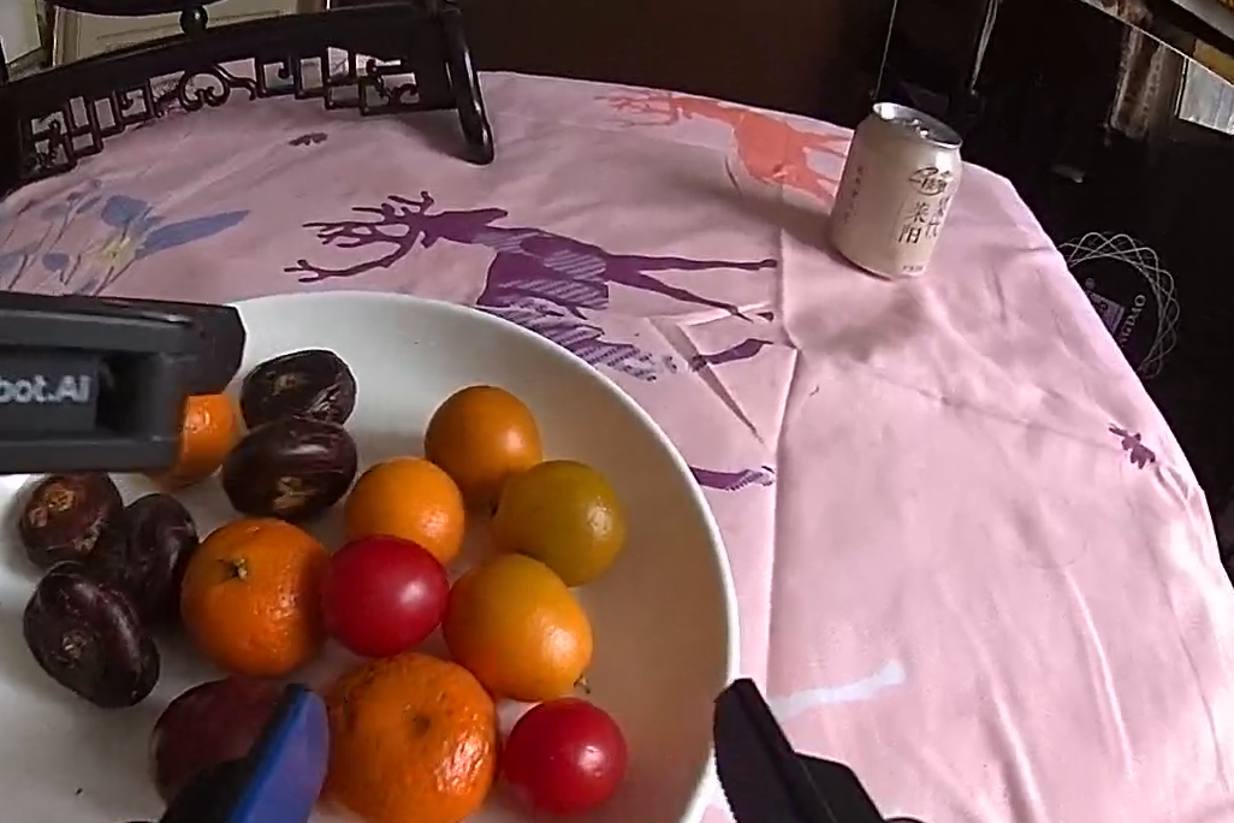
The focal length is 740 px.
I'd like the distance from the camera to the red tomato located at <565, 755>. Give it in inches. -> About 6.4 in.
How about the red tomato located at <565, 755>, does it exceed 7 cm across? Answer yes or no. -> No
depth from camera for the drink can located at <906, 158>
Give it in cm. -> Maybe 31.6 cm.
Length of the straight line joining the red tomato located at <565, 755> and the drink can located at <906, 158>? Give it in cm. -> It's about 33.9 cm.
